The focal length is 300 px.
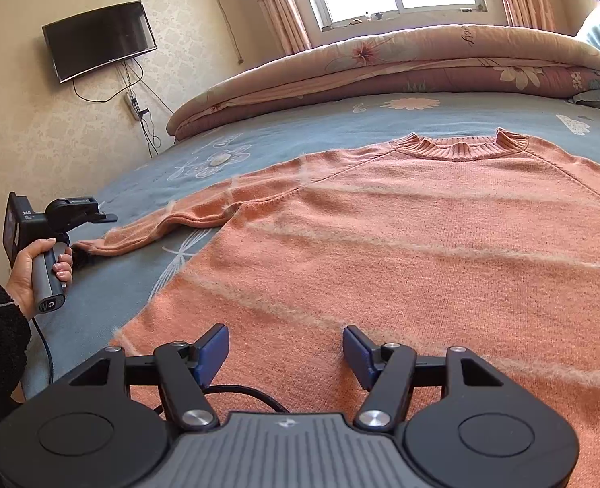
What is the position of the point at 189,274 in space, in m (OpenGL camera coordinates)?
(-0.104, -0.028, -0.270)

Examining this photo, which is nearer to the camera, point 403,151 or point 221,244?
point 221,244

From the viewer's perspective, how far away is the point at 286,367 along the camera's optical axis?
0.161 m

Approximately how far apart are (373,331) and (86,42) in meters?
2.034

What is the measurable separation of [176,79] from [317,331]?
2275 mm

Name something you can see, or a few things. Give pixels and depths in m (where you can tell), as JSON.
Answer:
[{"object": "orange knit sweater", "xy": [398, 242], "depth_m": 0.229}, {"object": "bright window", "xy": [393, 1]}, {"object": "cable", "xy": [235, 388]}, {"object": "blue bedspread", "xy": [297, 126]}, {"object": "rolled floral quilt", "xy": [377, 73], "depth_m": 0.799}, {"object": "wall TV", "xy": [99, 40], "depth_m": 1.186}]

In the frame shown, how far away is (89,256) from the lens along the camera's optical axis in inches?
16.66

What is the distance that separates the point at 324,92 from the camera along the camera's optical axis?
3.008ft

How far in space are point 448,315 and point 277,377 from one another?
0.106m

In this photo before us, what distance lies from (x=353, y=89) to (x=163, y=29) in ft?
5.879

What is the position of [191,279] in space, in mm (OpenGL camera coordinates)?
(-100, -32, -264)

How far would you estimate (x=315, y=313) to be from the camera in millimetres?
191

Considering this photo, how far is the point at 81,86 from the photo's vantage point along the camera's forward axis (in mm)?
1259

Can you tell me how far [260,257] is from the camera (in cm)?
26.6

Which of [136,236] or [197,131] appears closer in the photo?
[136,236]

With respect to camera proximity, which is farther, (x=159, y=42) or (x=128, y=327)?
(x=159, y=42)

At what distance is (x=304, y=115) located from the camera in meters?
0.816

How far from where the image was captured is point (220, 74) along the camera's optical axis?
2.161 meters
